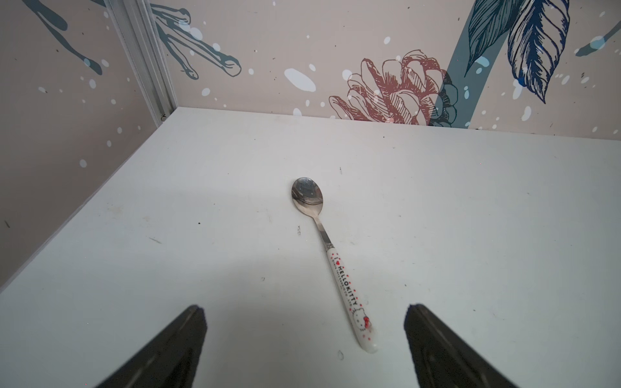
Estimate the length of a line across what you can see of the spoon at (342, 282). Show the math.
True span ~ 17.3 cm
Endpoints: (299, 178), (371, 352)
Apparent span = sqrt((371 - 299)**2 + (352 - 178)**2) = 188 px
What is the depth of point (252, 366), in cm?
15.4
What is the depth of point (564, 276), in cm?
22.0
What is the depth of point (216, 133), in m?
0.37
